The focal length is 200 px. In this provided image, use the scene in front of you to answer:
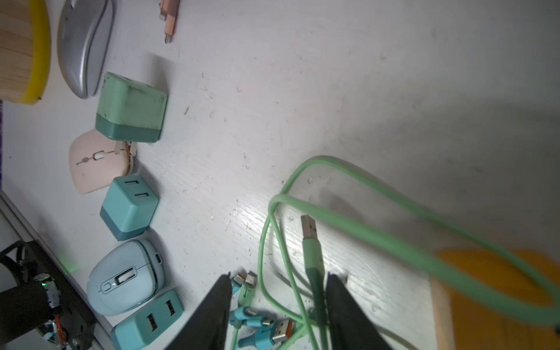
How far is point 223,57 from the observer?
0.15 metres

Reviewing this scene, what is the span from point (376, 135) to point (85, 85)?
11.64 inches

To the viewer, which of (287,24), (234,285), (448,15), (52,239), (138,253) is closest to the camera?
(448,15)

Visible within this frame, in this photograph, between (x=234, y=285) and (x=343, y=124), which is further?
(x=234, y=285)

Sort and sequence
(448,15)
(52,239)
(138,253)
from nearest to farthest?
(448,15) < (138,253) < (52,239)

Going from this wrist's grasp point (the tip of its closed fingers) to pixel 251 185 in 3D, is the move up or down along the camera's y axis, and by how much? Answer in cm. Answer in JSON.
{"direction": "up", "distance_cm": 4.2}

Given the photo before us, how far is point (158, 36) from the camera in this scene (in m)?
0.18

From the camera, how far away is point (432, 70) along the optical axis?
102 millimetres

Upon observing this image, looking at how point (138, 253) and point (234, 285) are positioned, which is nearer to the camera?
point (234, 285)

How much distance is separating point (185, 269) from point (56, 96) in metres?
0.29

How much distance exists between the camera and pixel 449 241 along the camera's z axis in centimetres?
10.6

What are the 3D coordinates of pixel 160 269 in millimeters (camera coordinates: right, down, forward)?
(-119, 91, 198)

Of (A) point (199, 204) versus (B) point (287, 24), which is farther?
(A) point (199, 204)

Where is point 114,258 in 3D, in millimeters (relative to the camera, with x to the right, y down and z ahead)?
(-160, 78, 192)

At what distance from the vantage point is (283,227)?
0.477 ft

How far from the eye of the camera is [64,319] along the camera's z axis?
0.28 metres

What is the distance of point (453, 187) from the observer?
0.338 ft

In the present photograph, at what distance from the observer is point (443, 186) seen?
105mm

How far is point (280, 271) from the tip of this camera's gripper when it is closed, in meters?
0.06

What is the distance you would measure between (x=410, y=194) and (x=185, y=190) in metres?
0.18

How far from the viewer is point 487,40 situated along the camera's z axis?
93 mm

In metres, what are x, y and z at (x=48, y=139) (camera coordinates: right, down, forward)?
(-0.335, -0.045, 0.286)

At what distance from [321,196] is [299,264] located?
0.05 m

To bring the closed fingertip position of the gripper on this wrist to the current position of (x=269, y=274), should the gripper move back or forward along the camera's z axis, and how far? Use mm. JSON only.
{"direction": "forward", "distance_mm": 58}

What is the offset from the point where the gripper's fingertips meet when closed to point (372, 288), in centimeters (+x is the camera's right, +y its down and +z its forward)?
(5.8, 1.7, 2.8)

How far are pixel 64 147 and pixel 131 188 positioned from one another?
0.588ft

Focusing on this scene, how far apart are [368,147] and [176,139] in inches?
6.41
